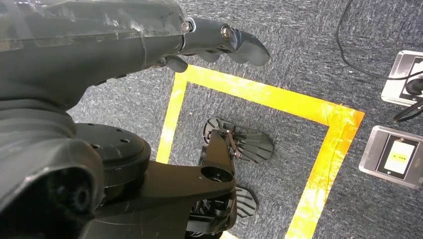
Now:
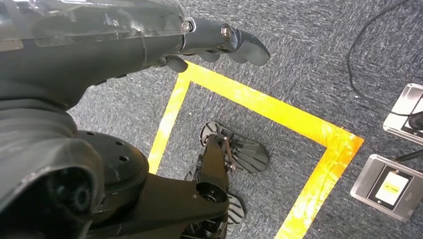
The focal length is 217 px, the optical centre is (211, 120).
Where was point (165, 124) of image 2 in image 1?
[167, 127]
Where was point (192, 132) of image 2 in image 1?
[195, 131]
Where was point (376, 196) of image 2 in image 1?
[385, 167]
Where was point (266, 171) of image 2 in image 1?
[272, 159]
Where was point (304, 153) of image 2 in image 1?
[307, 135]
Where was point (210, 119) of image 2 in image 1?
[211, 116]
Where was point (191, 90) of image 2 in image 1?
[189, 90]
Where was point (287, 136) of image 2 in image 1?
[288, 121]
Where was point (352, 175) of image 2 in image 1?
[358, 150]
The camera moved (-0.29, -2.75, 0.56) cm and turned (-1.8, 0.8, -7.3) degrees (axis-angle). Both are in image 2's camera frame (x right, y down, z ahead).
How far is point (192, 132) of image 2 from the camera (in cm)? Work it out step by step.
In image 1: (195, 131)
Lens distortion: small
Corrected for the turn = (195, 131) rotated by (1.8, -0.8, 7.3) degrees = (191, 122)
Parallax in y = 122 - 132 = -10 px
Pixels from centre = 122 - 120 = 2 px
Depth = (focal length · move down - pixels from centre · move ahead) / parallax = (217 · (-2.75) - 2 · 0.56) / (-10) = (-596.75 - 1.12) / (-10) = -597.87 / (-10) = 59.8 cm
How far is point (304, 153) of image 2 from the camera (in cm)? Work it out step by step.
In image 1: (307, 135)
Lens distortion: small
Corrected for the turn = (307, 135) rotated by (1.8, -0.8, 7.3) degrees = (301, 140)
Parallax in y = 140 - 153 = -13 px
Pixels from centre = 140 - 120 = 20 px
Depth = (focal length · move down - pixels from centre · move ahead) / parallax = (217 · (-2.75) - 20 · 0.56) / (-13) = (-596.75 - 11.2) / (-13) = -607.95 / (-13) = 46.8 cm
